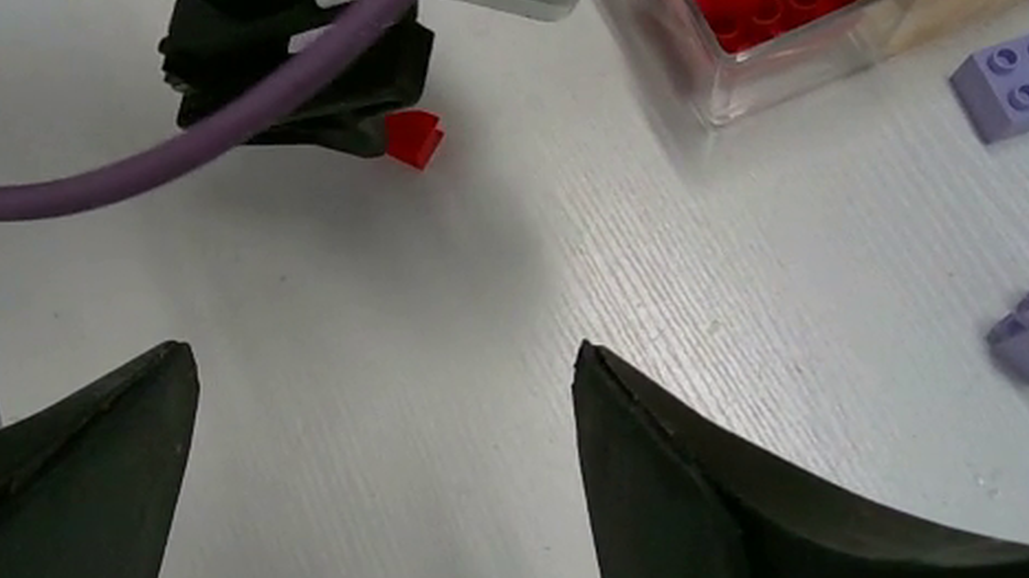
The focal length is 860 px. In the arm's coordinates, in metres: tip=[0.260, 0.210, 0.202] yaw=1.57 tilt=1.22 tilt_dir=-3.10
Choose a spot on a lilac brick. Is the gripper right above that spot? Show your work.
Lilac brick: pixel (1019, 86)
Where the gripper would land: (468, 476)
Offset right in the picture ≈ 0.209 m
Offset up in the picture ≈ 0.135 m
Picture right, in the arm's axes = (cos(yaw), sin(yaw)) = (cos(1.57), sin(1.57)) = (0.001, 1.000)
Picture up, in the arm's axes = (-sin(yaw), cos(yaw)) = (-1.000, 0.001)
Move = offset right · picture right + offset up · picture up = 0.209 · (0.001, 1.000) + 0.135 · (-1.000, 0.001) = (-0.135, 0.209) m
Target = tip + move = (0.260, 0.210) + (-0.135, 0.209) = (0.125, 0.419) m
Length of the move = √((-0.135)² + 0.209²) = 0.249 m
Lined up (within 0.02 m)? 0.249 ≥ 0.02, so no
